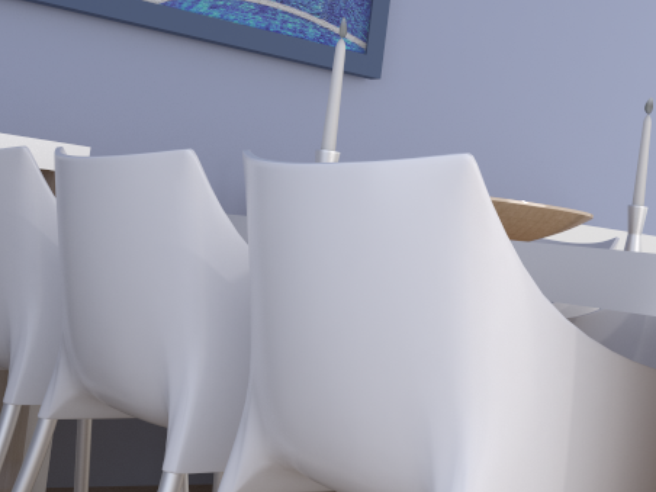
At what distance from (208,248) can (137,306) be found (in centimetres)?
14

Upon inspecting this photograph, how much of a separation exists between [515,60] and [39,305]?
2.31m

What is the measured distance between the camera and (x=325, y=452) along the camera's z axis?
4.70 feet

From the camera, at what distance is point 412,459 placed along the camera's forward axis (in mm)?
1328

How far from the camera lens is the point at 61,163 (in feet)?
6.34

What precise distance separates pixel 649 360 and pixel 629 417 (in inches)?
60.6

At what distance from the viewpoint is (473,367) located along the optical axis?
1284 millimetres

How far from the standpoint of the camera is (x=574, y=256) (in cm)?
146

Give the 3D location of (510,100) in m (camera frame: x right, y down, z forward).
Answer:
(0.59, -0.47, 4.15)

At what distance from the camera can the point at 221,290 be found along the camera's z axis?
5.80ft

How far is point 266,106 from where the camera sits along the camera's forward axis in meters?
3.65

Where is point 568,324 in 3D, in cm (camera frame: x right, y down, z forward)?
(25, 8, 134)

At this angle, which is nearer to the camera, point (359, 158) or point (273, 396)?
point (273, 396)

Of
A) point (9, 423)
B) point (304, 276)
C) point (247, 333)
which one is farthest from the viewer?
point (9, 423)

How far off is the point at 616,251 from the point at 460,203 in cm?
24

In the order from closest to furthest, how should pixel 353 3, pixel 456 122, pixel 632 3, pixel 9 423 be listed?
pixel 9 423
pixel 353 3
pixel 456 122
pixel 632 3

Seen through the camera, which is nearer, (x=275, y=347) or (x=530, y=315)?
(x=530, y=315)

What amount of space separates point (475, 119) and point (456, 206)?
285 centimetres

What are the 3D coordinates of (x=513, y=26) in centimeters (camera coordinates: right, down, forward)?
(60, -71, 413)

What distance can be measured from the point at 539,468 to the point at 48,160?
176cm

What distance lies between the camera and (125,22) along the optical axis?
3.35 m

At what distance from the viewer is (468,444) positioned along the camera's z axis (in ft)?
4.21

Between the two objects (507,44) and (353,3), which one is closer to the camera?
(353,3)
